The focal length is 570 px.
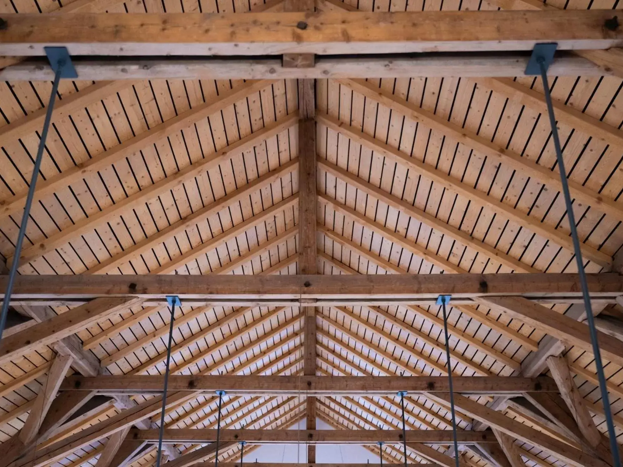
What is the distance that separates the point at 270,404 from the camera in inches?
532

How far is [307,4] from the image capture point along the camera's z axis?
5.10 metres

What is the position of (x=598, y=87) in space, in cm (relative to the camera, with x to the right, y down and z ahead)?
(222, -113, 441)

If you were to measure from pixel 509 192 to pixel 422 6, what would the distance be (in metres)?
2.11

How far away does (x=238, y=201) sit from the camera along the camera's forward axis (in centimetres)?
693

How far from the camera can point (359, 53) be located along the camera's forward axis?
11.1 ft

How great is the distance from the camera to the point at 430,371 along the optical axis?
31.7 feet

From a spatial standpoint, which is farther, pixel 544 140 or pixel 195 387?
pixel 195 387

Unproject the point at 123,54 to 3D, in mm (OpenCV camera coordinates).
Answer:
(-1099, -1045, 3298)

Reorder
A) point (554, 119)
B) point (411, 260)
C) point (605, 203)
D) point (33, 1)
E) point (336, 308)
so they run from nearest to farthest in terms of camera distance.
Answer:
point (554, 119)
point (33, 1)
point (605, 203)
point (411, 260)
point (336, 308)

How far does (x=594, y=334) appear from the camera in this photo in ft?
8.93

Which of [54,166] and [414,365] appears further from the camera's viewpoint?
[414,365]

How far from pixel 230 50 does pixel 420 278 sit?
141 inches

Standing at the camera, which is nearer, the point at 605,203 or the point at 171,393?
the point at 605,203

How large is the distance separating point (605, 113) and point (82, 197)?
15.7 ft

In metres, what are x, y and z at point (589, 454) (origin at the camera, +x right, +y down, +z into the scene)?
(3.40, 2.71, 6.96)

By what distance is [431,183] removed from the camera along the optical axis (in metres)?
6.27

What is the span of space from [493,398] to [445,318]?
3.85 m

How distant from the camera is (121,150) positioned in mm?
5362

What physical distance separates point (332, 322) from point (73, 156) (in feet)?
19.5

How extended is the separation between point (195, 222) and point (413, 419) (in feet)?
25.6

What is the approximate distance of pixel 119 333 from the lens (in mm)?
7951

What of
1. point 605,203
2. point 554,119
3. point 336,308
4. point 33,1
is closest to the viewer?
point 554,119
